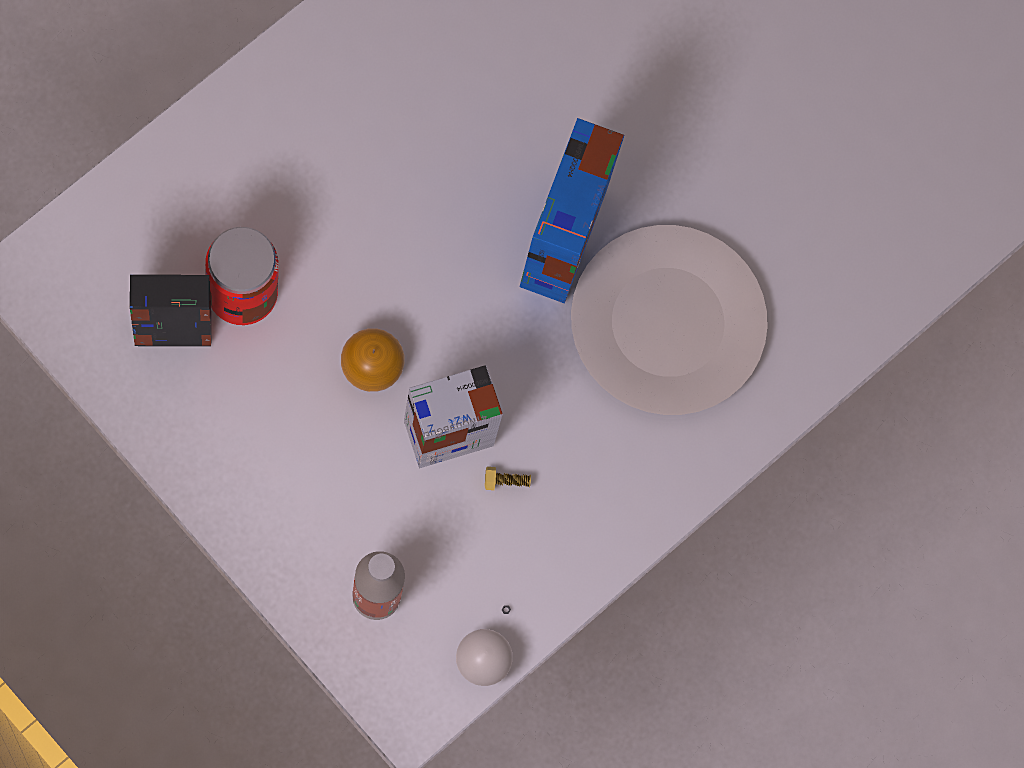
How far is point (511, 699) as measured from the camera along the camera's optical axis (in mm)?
4962

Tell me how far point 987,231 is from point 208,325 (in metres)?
0.974

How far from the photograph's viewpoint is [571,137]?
4.007 meters

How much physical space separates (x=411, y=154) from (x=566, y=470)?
438mm

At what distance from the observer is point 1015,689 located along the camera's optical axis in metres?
5.018

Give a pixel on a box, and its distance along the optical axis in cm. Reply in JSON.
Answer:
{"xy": [452, 416], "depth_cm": 396.2}

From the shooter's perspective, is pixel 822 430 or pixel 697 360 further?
pixel 822 430

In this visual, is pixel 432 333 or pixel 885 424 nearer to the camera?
pixel 432 333

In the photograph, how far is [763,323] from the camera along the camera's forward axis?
13.678 feet

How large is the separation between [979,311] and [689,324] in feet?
3.612

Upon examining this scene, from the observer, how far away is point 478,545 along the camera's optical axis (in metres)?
4.091

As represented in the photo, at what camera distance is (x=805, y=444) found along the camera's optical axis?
5.089 meters

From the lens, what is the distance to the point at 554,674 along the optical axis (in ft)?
16.323

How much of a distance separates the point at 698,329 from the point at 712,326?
0.018 m

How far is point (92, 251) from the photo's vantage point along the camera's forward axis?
13.609 ft

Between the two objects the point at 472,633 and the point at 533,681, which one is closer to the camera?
the point at 472,633

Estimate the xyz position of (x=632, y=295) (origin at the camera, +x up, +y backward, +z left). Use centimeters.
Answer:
(10.8, -417.9, -14.7)

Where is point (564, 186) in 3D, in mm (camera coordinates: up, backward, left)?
(230, -3991, -61)
